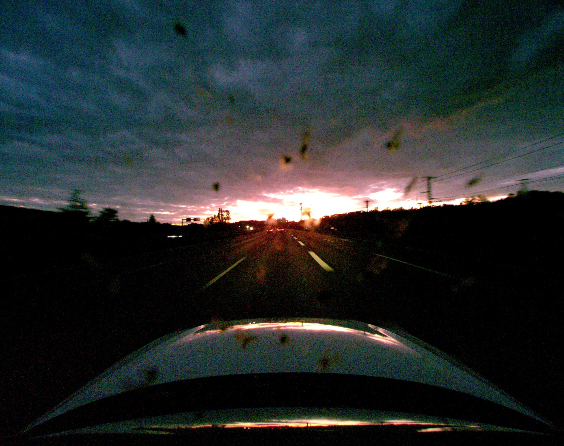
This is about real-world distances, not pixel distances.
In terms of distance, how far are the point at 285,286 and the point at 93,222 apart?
5349 cm

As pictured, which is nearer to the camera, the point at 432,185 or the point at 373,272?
the point at 373,272

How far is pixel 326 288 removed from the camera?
6013mm

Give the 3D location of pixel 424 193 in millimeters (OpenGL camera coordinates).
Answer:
(30101, 6180, -51251)

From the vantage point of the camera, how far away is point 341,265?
9.63m

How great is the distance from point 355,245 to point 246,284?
1482 cm

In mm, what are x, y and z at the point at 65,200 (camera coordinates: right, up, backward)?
(-39105, 4044, -43274)

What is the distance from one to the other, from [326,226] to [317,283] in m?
73.6

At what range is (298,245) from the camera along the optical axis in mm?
20642

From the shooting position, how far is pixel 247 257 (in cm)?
1326

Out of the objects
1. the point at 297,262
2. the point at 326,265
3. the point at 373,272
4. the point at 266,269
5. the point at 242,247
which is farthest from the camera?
the point at 242,247

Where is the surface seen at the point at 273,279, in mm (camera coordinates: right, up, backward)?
(-246, -1682, -7202)

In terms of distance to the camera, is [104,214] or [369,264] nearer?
[369,264]

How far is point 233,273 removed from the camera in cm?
835

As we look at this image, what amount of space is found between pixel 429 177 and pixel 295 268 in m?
53.1

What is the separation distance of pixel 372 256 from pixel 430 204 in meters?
46.8

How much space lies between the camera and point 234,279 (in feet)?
23.9

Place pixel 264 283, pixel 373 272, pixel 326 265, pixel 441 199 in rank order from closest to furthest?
pixel 264 283, pixel 373 272, pixel 326 265, pixel 441 199

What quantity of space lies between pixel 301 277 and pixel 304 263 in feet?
10.0

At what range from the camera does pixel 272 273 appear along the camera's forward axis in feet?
26.6

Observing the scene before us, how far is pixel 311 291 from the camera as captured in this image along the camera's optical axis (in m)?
5.84

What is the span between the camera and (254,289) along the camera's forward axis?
613cm

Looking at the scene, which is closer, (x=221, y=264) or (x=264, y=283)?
(x=264, y=283)
